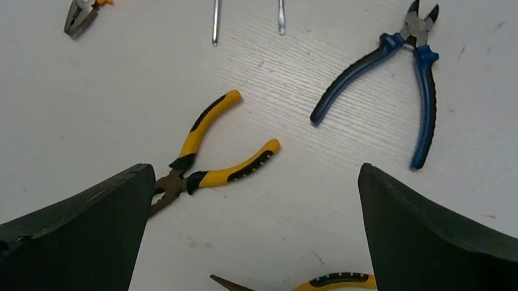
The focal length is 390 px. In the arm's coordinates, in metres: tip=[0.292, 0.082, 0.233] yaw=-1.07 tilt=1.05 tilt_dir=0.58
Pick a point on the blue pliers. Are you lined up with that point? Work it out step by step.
Blue pliers: pixel (426, 100)
Where the gripper would land, going straight down: (296, 186)
Offset right in the picture ~ 0.116 m
Offset up in the picture ~ 0.075 m
Picture right, in the arm's axes = (cos(yaw), sin(yaw)) = (cos(-1.07), sin(-1.07)) = (0.480, -0.877)
Picture up, in the arm's axes = (-sin(yaw), cos(yaw)) = (0.877, 0.480)
Move = offset right * picture right + offset up * picture up = 0.116 * (0.480, -0.877) + 0.075 * (0.877, 0.480) = (0.121, -0.066) m
Goal = tip + move = (0.292, 0.082) + (0.121, -0.066) = (0.413, 0.016) m
Distance to move = sqrt(0.121**2 + (-0.066)**2) = 0.138 m
Lined up (within 0.02 m)? 0.138 >= 0.02, so no
